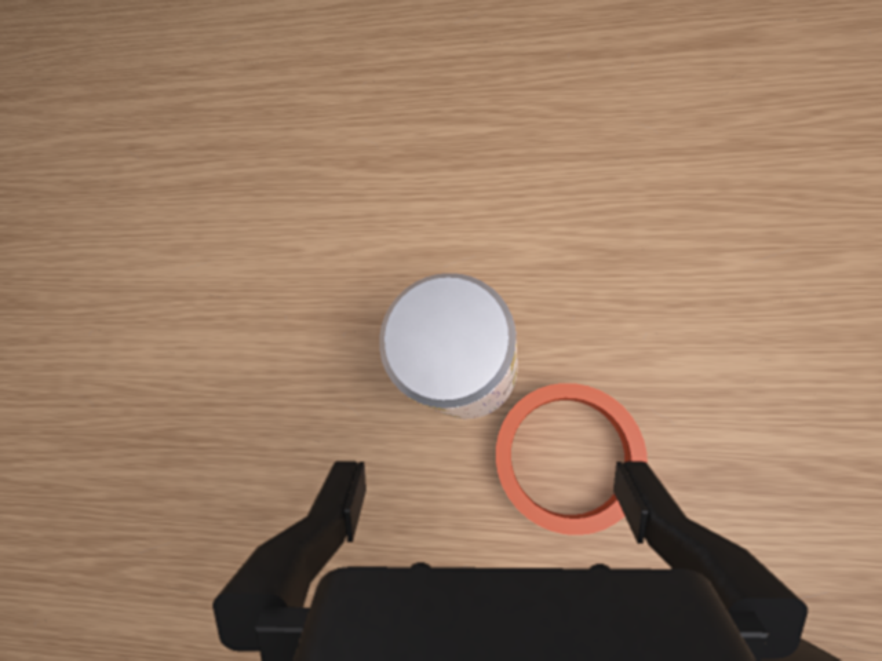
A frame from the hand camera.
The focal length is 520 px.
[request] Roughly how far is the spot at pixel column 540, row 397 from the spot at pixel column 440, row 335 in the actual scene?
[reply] Approximately 4.1 inches.
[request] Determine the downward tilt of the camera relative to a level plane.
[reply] Approximately 75°.
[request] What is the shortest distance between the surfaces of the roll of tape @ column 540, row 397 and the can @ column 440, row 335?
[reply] Approximately 0.3 inches.
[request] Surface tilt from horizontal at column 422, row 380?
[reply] Approximately 0°.
